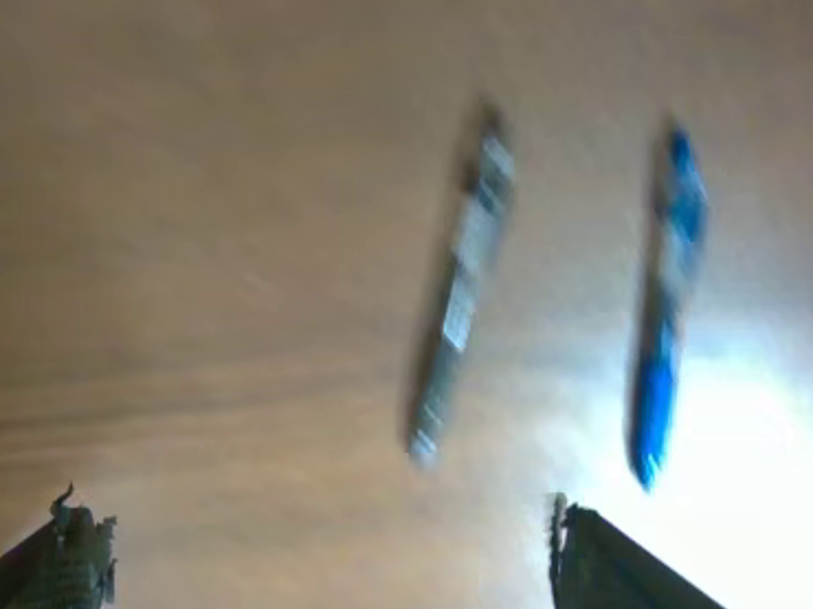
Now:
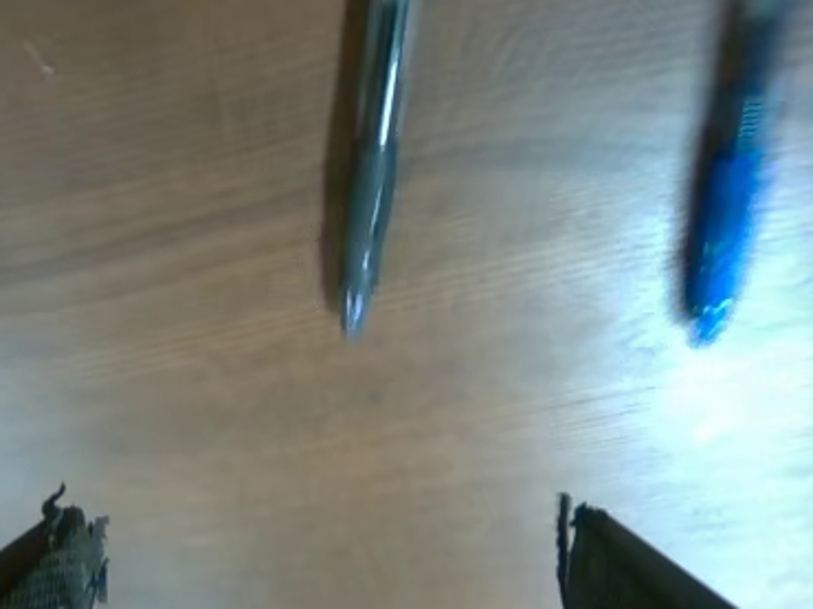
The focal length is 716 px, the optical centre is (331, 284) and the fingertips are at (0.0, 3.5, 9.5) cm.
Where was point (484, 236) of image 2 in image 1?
[505, 410]
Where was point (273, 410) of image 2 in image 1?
[353, 517]
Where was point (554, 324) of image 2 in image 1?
[548, 469]
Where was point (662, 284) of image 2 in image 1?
[619, 446]
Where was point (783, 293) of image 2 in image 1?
[699, 456]
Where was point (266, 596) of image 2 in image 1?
out of view
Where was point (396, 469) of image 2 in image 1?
[434, 571]
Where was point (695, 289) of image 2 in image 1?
[640, 449]
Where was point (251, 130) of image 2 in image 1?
[371, 333]
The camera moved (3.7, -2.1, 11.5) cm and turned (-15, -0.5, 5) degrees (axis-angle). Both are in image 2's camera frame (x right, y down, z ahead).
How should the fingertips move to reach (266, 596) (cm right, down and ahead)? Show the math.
In image 1: out of view, so can't triangulate
Estimated depth ≈ 26.6 cm
Right of the camera = (x − centre x) × depth / focal length = (266 − 331) × 26.6 / 716 = -2.4 cm
Down from the camera = (y − centre y) × depth / focal length = (596 − 284) × 26.6 / 716 = 11.6 cm
From the fingertips = (right, down, depth) − fingertips = (-2.4, 11.6, 26.6) − (0.0, 3.5, 9.5) = (-2.4, 8.1, 17.1) cm
Between the fingers? no
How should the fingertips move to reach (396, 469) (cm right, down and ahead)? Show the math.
In image 1: (434, 571)
Lens distortion: small
Corrected for the turn = (434, 571) rotated by (15, 0.5, -5) degrees = (449, 361)
Parallax in y = 361 − 469 = -108 px
Pixels from centre = 361 − 284 = 77 px
Depth = (focal length × move down − pixels from centre × move ahead) / parallax = (716 × (-2.1) − 77 × 11.5) / (-108) = (-1503.6 − 885.5) / (-108) = -2389.1 / (-108) = 22.1 cm
Right of the camera = (x − centre x) × depth / focal length = (396 − 331) × 22.1 / 716 = 2.0 cm
Down from the camera = (y − centre y) × depth / focal length = (469 − 284) × 22.1 / 716 = 5.7 cm
From the fingertips = (right, down, depth) − fingertips = (2.0, 5.7, 22.1) − (0.0, 3.5, 9.5) = (2.0, 2.2, 12.6) cm
Between the fingers? no
